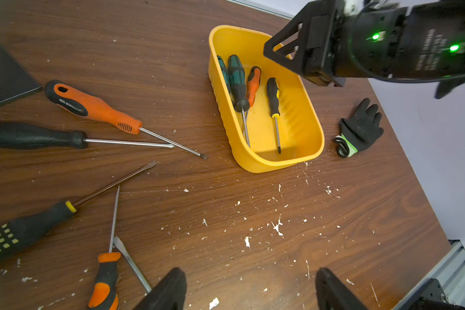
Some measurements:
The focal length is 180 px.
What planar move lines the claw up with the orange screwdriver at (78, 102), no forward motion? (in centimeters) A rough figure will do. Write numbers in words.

twenty centimetres left, then six centimetres up

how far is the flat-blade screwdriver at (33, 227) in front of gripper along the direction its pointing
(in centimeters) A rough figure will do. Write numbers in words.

seven centimetres

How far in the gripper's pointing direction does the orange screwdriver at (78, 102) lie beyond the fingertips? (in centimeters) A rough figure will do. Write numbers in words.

sixteen centimetres

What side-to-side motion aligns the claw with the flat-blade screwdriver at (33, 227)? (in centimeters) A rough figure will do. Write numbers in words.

twenty-one centimetres left

